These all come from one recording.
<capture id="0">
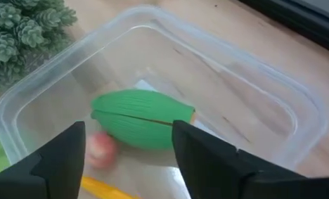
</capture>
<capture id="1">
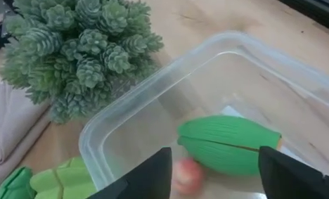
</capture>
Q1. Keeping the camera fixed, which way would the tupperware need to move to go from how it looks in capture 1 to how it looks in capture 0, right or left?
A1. left

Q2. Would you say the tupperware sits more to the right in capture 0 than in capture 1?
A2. no

